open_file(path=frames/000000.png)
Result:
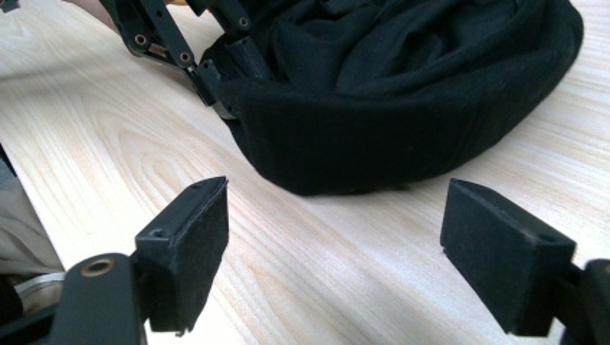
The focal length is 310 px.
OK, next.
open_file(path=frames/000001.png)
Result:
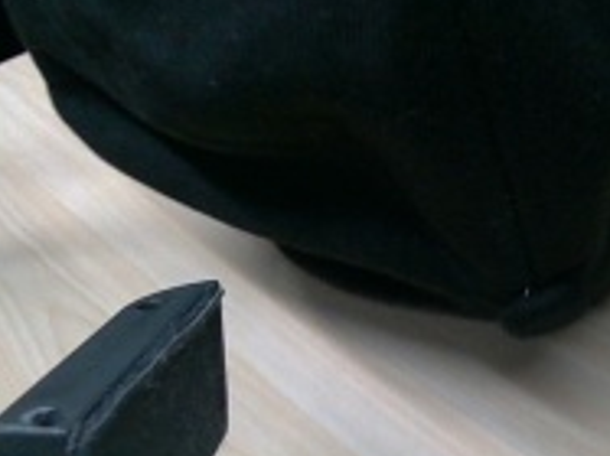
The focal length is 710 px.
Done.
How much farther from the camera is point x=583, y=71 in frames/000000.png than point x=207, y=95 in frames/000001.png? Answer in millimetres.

46 millimetres.

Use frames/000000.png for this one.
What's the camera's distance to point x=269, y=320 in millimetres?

131 millimetres.

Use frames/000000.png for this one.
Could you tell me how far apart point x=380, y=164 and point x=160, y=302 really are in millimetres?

104 millimetres.

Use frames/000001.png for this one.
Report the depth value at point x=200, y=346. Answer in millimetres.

92 millimetres.

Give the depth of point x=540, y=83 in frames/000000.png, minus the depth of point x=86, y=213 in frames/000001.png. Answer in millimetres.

-238 millimetres.

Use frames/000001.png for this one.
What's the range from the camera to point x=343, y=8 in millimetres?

119 millimetres.

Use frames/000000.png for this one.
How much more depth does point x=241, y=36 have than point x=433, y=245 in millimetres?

51 millimetres.

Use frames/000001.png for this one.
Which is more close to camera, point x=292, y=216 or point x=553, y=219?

Point x=553, y=219.

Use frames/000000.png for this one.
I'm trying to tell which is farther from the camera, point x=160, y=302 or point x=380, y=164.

Point x=380, y=164.

